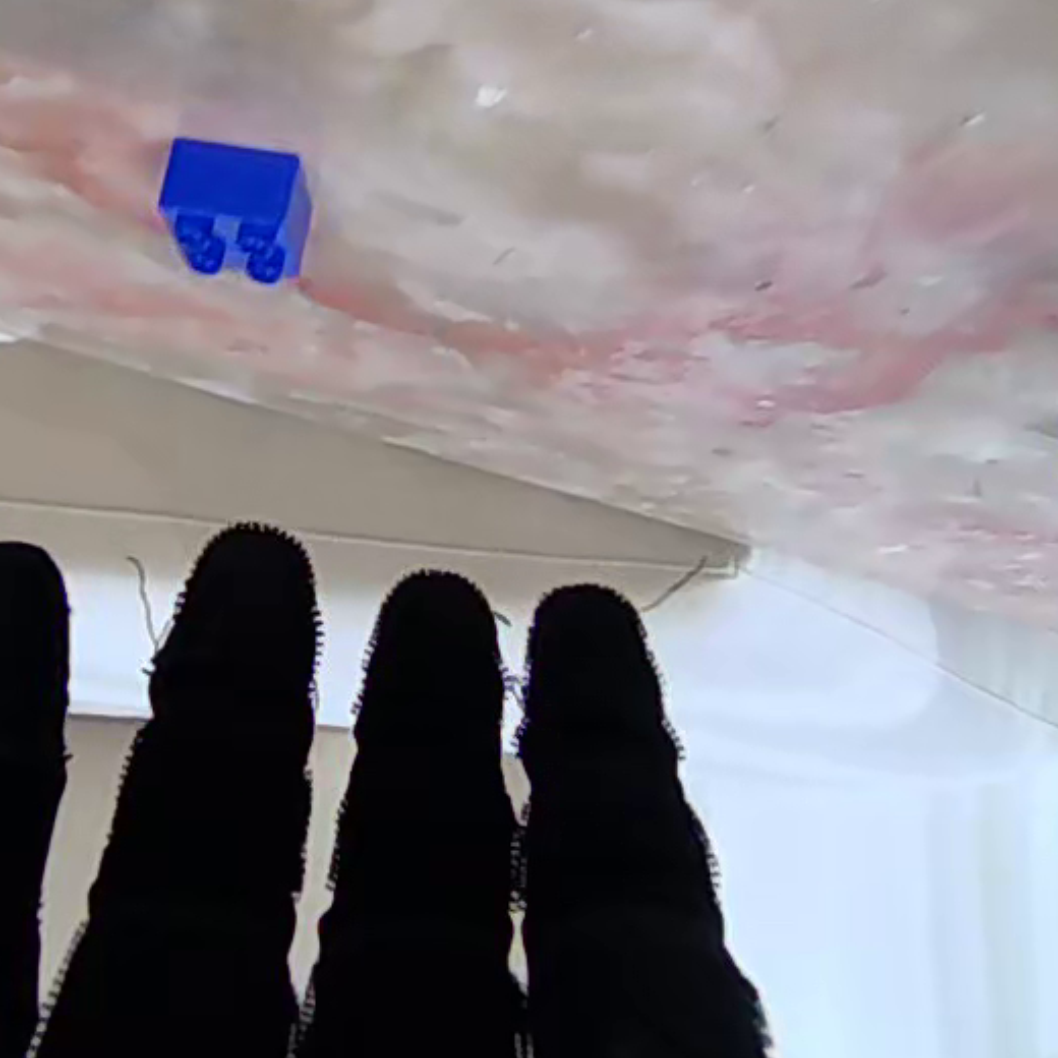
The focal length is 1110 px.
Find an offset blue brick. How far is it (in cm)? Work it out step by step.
Location: (234, 198)
Endpoints: (159, 201), (310, 224)
Apparent size = sqrt((310 - 159)**2 + (224 - 201)**2) = 153 px
True size ~ 3.7 cm
Depth = focal length * true size / apparent size = 1110 * 3.7 / 153 = 26.8 cm
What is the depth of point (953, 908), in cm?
55.7
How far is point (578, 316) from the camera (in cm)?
32.9
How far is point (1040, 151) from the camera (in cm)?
21.6
